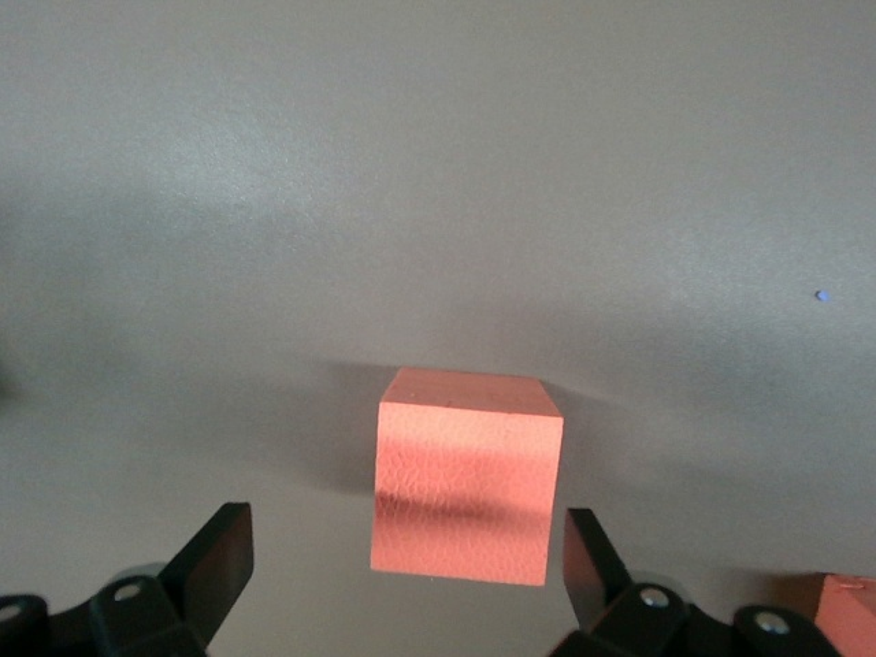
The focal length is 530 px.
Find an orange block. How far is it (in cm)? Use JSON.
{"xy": [467, 441], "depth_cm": 17.3}
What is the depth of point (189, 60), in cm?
22.1
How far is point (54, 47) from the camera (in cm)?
22.3
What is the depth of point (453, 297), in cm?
22.8
